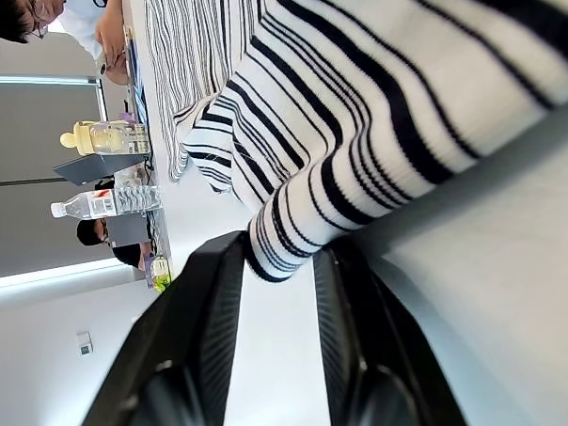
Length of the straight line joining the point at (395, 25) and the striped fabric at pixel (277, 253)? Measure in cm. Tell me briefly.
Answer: Close to 6.4 cm.
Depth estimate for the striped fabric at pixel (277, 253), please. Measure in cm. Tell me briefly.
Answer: 8.2 cm or so.
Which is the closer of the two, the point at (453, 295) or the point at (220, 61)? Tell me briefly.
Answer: The point at (453, 295), it seems.
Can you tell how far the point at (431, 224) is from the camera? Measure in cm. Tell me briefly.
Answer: Somewhere near 7.1 cm.
